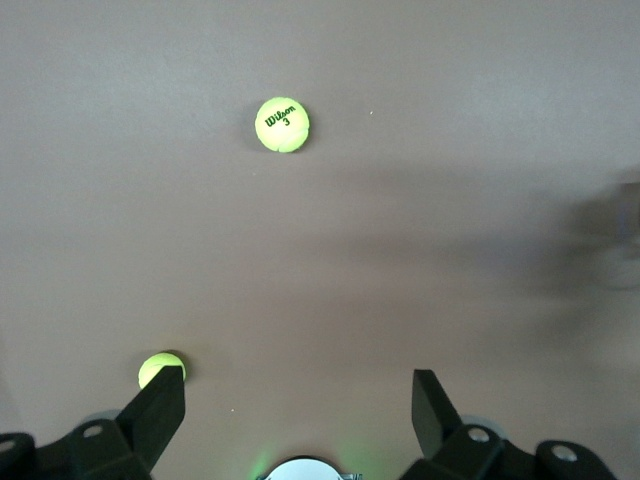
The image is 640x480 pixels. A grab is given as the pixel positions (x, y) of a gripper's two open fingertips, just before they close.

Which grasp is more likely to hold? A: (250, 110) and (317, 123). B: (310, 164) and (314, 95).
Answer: A

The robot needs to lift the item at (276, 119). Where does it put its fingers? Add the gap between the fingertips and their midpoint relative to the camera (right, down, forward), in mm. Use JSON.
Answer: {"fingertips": [[278, 159], [287, 90]], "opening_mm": 86, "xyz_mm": [-52, -153, 501]}

